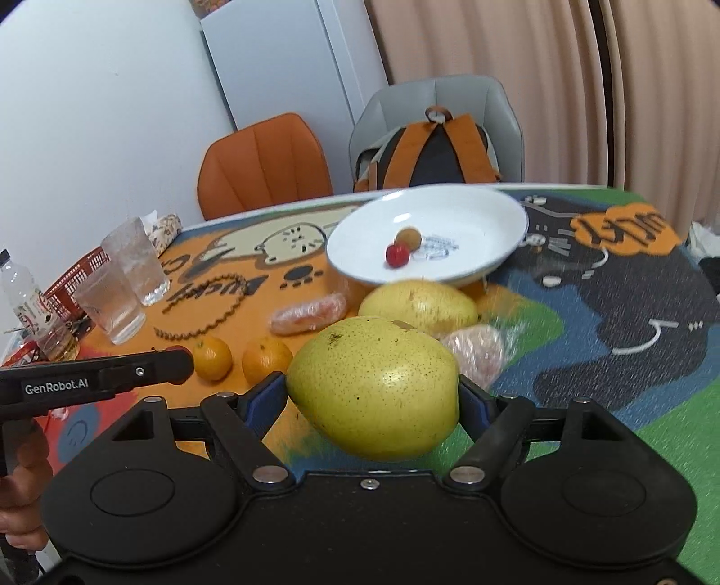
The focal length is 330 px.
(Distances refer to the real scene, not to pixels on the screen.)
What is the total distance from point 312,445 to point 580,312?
9.06 inches

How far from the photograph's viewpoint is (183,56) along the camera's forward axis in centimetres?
86.2

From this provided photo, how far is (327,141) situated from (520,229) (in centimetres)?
99.2

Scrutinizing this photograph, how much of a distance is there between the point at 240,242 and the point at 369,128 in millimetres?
529

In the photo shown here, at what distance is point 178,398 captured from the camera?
10.70 inches

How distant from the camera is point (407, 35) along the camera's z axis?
113.5 cm

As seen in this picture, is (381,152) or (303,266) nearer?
(303,266)

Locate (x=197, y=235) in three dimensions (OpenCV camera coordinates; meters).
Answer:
(-0.370, -0.132, 0.647)

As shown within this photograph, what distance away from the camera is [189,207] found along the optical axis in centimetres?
101.8

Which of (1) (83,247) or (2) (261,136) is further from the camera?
(2) (261,136)

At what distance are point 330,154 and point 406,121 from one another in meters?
0.390

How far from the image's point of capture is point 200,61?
3.068 ft

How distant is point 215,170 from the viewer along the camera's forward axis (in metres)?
1.047

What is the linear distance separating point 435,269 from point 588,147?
55.53 inches

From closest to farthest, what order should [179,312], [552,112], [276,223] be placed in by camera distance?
[179,312]
[276,223]
[552,112]

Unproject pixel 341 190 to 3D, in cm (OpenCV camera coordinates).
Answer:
(-10.1, -38.1, 116.0)

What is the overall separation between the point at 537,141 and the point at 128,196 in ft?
5.236

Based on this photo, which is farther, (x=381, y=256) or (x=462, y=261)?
(x=381, y=256)

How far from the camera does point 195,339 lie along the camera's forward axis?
34.2cm

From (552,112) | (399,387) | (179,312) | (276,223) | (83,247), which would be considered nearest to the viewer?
(399,387)

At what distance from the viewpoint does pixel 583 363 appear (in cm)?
19.9

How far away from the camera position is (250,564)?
34mm

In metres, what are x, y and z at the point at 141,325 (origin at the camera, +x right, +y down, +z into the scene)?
(-0.328, 0.041, 0.400)
